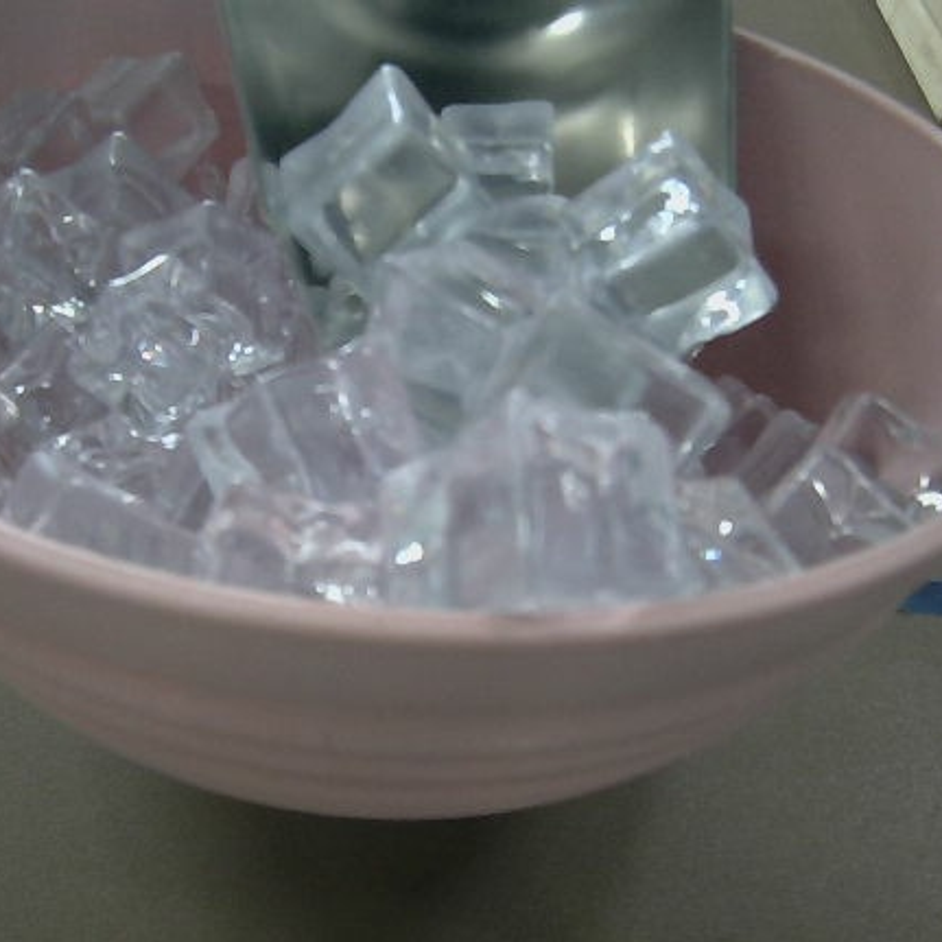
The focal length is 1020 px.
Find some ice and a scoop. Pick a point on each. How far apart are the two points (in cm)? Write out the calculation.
Ice: pixel (267, 540), depth ~ 13.6 cm
Scoop: pixel (632, 71), depth ~ 20.3 cm
Offset across the image ~ 11.3 cm
Depth offset = 20.3 - 13.6 = 6.7 cm
Total distance = sqrt(offset across the image**2 + depth offset**2) = sqrt(11.3**2 + 6.7**2) = 13.1 cm
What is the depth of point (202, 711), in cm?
11.5
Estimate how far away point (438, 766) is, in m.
0.121
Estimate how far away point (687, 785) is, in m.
0.212
